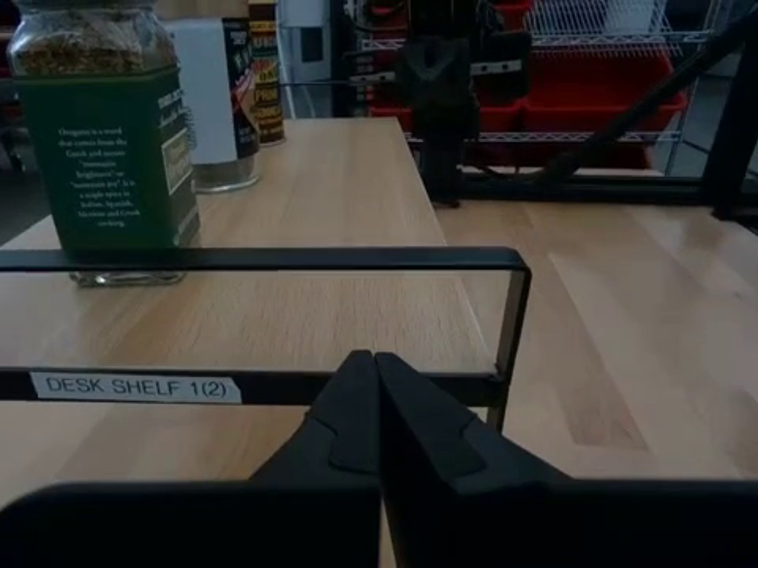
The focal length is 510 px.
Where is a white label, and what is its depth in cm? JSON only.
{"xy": [56, 385], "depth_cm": 14.7}
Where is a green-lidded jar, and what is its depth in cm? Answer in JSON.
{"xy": [92, 48], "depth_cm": 15.1}
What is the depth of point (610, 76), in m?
1.847
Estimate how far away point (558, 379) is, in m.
0.375
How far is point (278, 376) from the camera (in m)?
0.141
